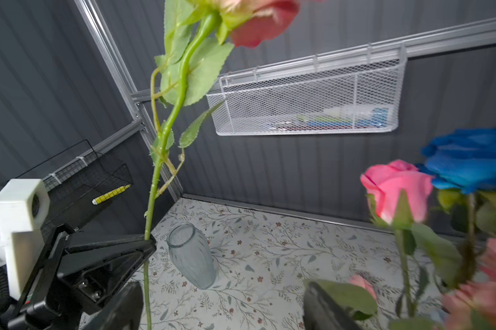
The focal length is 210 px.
fingertip-to-blue rose distance: 21.5cm
